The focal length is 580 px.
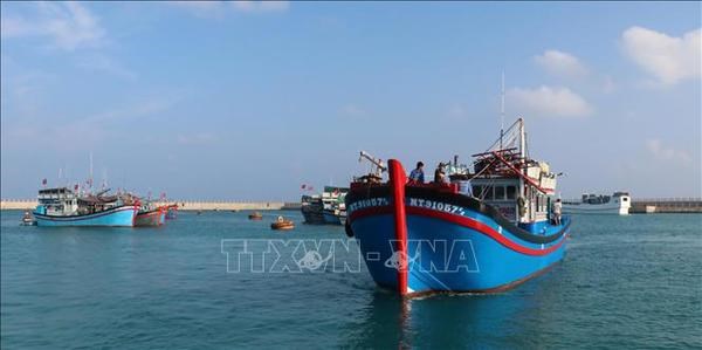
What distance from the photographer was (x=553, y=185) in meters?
35.5

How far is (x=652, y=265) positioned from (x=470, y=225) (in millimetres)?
22082

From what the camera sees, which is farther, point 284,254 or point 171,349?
point 284,254

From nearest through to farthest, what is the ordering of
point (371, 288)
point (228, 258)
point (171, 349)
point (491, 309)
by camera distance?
point (171, 349), point (491, 309), point (371, 288), point (228, 258)

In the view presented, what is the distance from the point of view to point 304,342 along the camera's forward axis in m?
16.8

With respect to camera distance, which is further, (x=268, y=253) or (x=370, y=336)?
(x=268, y=253)

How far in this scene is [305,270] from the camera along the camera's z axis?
3297 cm

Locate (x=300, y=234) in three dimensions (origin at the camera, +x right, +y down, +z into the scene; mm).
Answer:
(-6410, 7515, 72750)

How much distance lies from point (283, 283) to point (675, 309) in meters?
16.6

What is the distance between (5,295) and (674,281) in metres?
29.6

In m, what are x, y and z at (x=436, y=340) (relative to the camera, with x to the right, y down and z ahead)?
(2.53, 4.86, 17.02)

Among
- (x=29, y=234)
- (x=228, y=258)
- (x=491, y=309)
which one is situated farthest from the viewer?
(x=29, y=234)

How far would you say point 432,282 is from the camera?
21.8m

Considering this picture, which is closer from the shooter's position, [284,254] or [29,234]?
[284,254]

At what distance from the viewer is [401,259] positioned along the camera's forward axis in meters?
21.0

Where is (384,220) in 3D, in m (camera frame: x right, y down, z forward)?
(1.21, 1.65, 20.89)

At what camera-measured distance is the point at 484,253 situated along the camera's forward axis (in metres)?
21.5

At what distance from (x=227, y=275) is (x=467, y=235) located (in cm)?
1528

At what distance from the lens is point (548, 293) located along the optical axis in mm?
24797

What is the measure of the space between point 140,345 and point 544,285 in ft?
60.0

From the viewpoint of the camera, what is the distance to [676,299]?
24.0 meters

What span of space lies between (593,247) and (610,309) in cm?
3169

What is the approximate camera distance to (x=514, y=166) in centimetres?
2730
